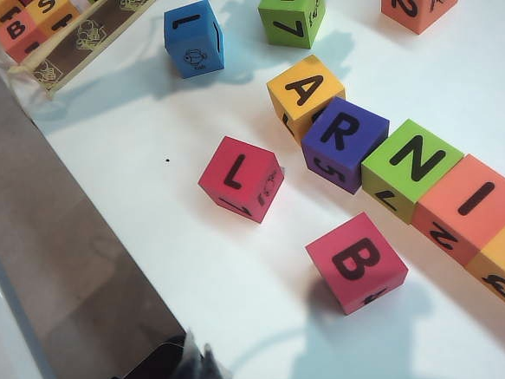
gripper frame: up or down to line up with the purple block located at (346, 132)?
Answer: Down
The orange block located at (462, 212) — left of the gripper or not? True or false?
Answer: False
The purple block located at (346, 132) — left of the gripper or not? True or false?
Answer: False
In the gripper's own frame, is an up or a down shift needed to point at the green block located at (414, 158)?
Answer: Down
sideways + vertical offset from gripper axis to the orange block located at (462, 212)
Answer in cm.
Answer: Right: 15.8 centimeters; down: 6.3 centimeters
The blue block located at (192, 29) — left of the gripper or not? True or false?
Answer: True
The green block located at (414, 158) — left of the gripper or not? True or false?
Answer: False
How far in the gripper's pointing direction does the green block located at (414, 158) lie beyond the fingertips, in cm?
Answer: Approx. 20.9 centimeters
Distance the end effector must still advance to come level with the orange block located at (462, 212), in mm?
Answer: Approx. 169 millimeters
